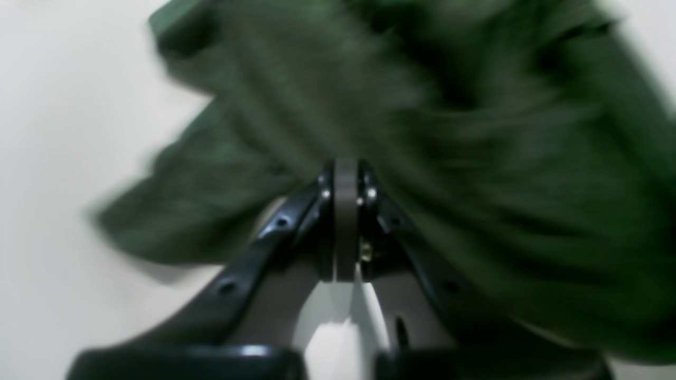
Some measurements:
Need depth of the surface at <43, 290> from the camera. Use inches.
5.1 in
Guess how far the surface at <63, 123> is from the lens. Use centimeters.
15.8 cm
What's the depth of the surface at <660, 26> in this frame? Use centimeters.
18.7 cm
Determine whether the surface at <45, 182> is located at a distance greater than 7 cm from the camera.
yes
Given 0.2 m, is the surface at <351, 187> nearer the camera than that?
yes
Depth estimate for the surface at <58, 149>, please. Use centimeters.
15.3 cm
